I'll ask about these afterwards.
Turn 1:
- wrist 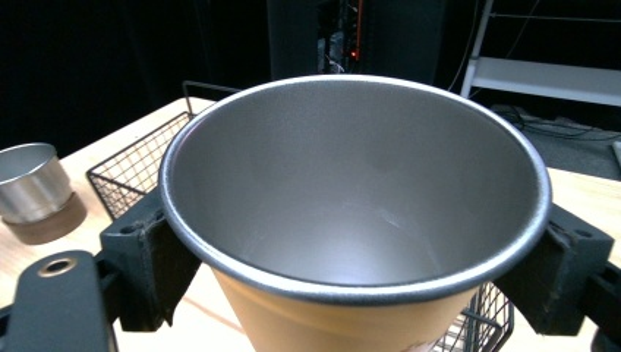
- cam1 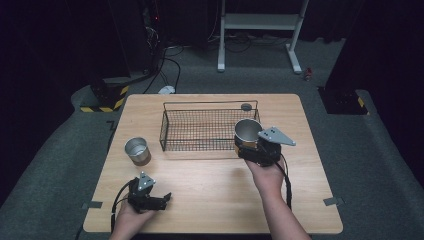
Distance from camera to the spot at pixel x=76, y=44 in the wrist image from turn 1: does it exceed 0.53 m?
yes
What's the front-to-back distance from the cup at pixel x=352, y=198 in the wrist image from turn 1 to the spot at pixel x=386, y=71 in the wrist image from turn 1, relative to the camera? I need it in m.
It's 1.67 m deeper.
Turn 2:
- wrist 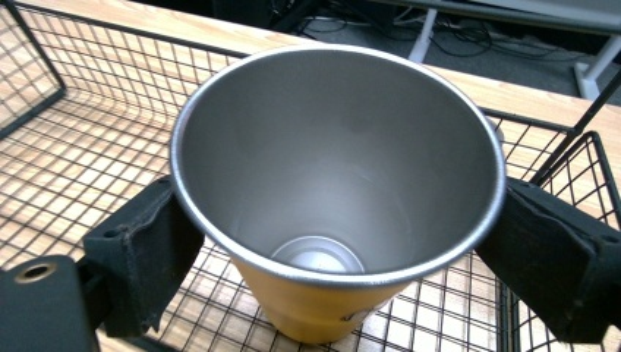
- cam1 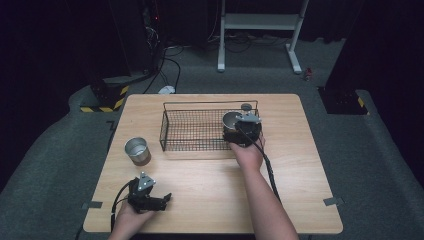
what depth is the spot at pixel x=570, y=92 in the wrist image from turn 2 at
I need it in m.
1.37 m or so.
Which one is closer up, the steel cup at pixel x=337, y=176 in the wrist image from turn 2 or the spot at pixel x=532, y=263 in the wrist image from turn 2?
I'd say the spot at pixel x=532, y=263 in the wrist image from turn 2.
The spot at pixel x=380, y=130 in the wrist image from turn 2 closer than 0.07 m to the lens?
no
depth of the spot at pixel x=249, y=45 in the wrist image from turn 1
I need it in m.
Depth: 1.50 m.
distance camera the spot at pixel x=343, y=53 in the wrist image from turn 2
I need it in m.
Looks like 0.11 m.
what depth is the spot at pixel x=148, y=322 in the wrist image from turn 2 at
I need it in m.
Approximately 0.07 m.
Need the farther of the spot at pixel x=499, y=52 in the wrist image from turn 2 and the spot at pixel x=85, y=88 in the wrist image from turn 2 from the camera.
The spot at pixel x=499, y=52 in the wrist image from turn 2 is the farther one.
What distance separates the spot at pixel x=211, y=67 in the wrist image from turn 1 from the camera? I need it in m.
Somewhere near 1.43 m.
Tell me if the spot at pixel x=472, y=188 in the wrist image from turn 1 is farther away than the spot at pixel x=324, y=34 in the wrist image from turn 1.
no
